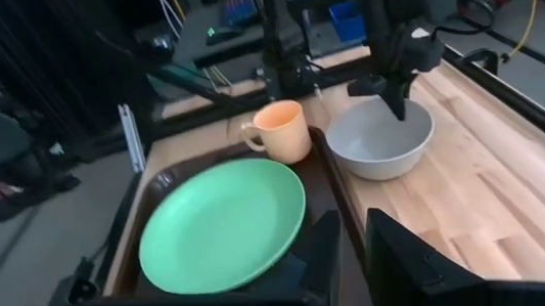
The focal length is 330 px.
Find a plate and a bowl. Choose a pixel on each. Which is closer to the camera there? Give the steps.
Plate: at (223, 226), depth ≈ 52.4 cm
Bowl: at (377, 143), depth ≈ 59.4 cm
Depths: 52.4 < 59.4
Closer: plate
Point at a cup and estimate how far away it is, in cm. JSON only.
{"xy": [288, 134], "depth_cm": 56.0}
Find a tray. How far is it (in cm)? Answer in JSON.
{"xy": [316, 169], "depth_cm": 58.4}
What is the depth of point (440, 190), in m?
0.494
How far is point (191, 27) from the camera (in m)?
1.265
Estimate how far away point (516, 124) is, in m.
0.562
